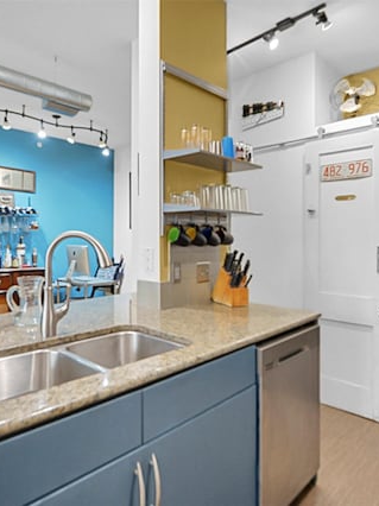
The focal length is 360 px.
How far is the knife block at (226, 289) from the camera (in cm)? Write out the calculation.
Endpoints: (223, 268), (223, 305)
True size ~ 22.5 cm
Size in the image = 305 - 268 = 37 px
Distance = focal length * true size / size in the image = 360 * 22.5 / 37 = 218.9 cm
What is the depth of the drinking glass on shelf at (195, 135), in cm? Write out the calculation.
Endpoints: (194, 124), (195, 147)
True size ~ 13.9 cm
Size in the image = sqrt((195 - 194)**2 + (147 - 124)**2) = 23 px
Distance = focal length * true size / size in the image = 360 * 13.9 / 23 = 217.6 cm
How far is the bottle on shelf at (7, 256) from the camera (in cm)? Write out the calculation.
Endpoints: (7, 244), (7, 267)
True size ~ 35.7 cm
Size in the image = 267 - 244 = 23 px
Distance = focal length * true size / size in the image = 360 * 35.7 / 23 = 558.8 cm
